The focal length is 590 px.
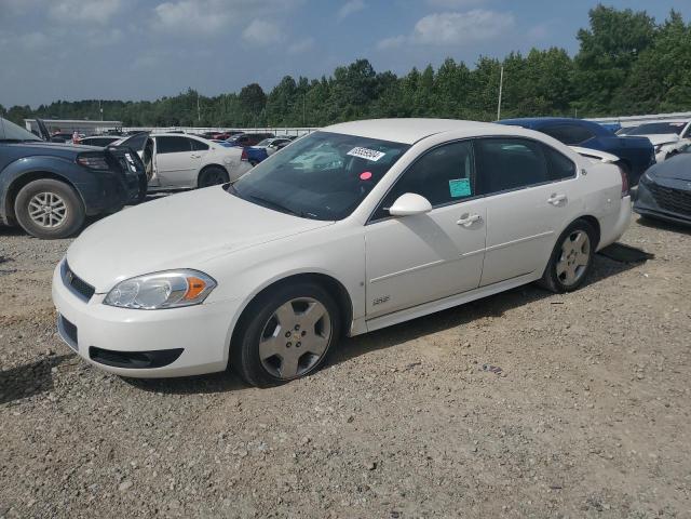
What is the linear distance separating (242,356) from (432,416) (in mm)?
1115

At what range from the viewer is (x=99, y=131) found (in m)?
49.2

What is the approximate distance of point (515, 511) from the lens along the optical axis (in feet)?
8.34

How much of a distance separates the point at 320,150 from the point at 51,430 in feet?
8.59

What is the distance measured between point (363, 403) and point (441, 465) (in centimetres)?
65

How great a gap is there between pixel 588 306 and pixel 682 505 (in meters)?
2.44

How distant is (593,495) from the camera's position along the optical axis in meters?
2.65

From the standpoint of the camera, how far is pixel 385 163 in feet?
13.1

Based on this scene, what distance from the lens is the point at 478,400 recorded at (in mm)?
3426

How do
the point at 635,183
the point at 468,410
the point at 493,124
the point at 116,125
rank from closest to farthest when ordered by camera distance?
the point at 468,410 → the point at 493,124 → the point at 635,183 → the point at 116,125

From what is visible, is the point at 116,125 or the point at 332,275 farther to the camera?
the point at 116,125

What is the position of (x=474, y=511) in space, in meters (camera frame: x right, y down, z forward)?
(0.56, 1.09, 2.54)

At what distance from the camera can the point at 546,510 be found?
8.36 ft

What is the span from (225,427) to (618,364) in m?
2.57

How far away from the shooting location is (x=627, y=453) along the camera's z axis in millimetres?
2947

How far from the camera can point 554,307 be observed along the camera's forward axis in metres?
4.84

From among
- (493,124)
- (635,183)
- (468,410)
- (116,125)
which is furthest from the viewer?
(116,125)

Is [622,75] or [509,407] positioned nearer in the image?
[509,407]

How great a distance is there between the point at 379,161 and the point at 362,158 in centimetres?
16

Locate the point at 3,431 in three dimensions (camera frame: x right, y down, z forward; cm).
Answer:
(-176, 89, 302)

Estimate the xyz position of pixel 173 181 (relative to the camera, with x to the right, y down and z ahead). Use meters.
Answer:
(-3.59, -1.63, 12.21)

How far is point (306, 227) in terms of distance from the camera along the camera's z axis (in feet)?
11.7

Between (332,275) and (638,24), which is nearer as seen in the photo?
(332,275)
